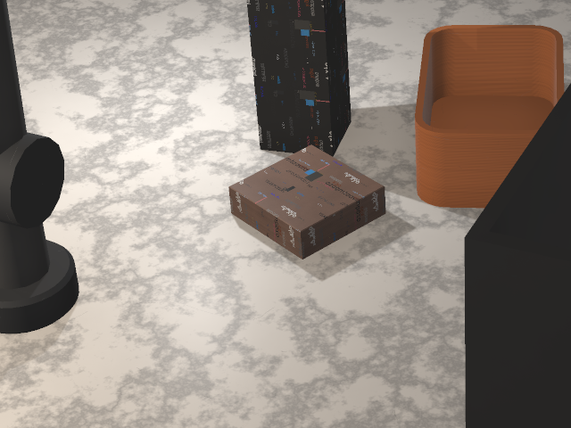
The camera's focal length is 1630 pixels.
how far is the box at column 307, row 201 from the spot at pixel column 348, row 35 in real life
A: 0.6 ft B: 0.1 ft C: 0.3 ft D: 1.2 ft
D
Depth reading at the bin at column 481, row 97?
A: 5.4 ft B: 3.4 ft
A
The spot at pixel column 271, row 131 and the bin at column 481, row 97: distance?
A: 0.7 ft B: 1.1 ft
A
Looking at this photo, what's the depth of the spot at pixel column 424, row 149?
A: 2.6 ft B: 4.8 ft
B
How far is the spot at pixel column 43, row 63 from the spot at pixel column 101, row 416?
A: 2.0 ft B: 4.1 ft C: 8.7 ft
A
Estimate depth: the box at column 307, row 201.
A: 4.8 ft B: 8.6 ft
A
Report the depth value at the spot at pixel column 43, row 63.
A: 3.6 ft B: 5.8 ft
B
